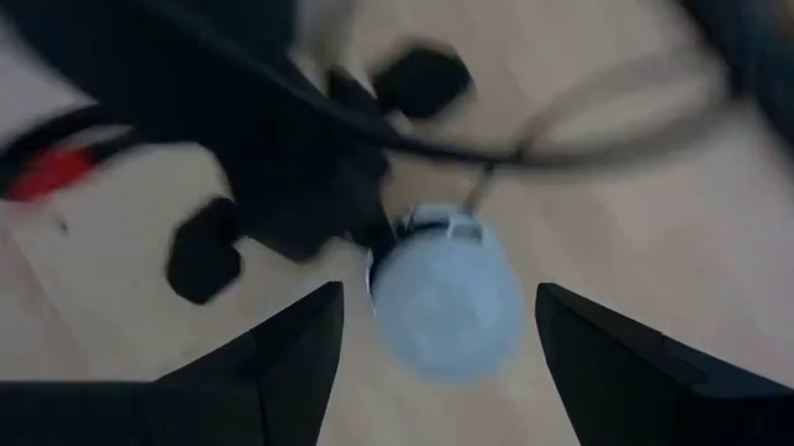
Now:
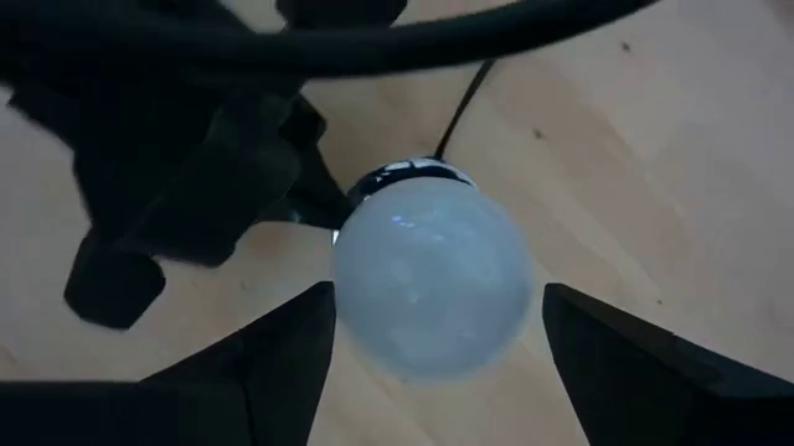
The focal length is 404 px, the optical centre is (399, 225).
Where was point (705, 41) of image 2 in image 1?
[691, 167]
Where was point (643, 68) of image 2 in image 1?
[640, 179]
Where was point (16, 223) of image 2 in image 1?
[99, 204]
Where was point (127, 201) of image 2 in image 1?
[271, 211]
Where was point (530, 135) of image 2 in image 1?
[541, 214]
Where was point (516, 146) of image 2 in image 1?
[529, 221]
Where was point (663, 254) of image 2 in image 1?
hidden
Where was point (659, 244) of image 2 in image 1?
hidden
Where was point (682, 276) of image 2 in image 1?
hidden
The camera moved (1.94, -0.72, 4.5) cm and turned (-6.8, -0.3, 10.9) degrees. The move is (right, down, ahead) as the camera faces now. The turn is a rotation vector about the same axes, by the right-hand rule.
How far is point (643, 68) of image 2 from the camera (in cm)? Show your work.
Same point in image 1: (640, 179)
Lens distortion: small
With the camera's turn undone = (640, 179) rotated by (6.8, 0.3, -10.9) degrees = (632, 83)
Disparity in y = 83 - 68 = 15 px
Pixels from centre = 83 - 225 = -142 px
Depth = (focal length × move down - pixels from centre × move ahead) / disparity = (404 × (-0.72) - (-142) × 4.5) / 15 = (-290.88 - (-639)) / 15 = 348.12 / 15 = 23.2 cm
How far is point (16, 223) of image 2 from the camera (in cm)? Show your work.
Same point in image 1: (99, 204)
Lens distortion: small
With the camera's turn undone = (99, 204) rotated by (6.8, 0.3, -10.9) degrees = (98, 213)
Disparity in x = 98 - 16 = 82 px
Pixels from centre = 98 - 399 = -301 px
Depth = (focal length × move right - pixels from centre × move ahead) / disparity = (404 × 1.94 - (-301) × 4.5) / 82 = (783.76 - (-1354.5)) / 82 = 2138.26 / 82 = 26.1 cm
